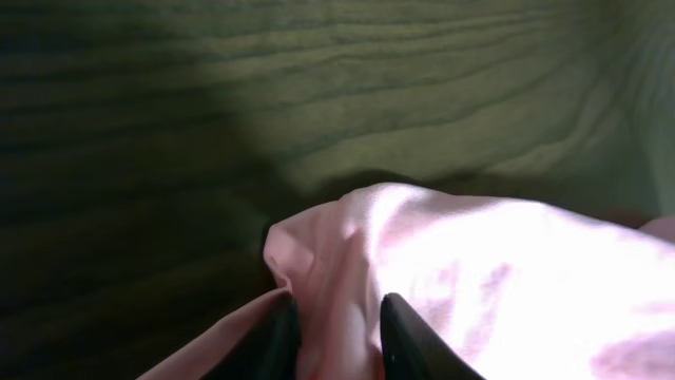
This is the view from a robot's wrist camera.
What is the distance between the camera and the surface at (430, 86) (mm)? Estimated at 141 millimetres.
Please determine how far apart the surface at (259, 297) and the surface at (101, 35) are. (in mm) 75 millimetres
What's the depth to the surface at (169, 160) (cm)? It's 8.5 centimetres away.
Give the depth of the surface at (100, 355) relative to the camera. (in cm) 7.5 centimetres or so.
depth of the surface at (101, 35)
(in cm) About 7.9 centimetres from the camera.
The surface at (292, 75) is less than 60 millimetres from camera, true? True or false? false
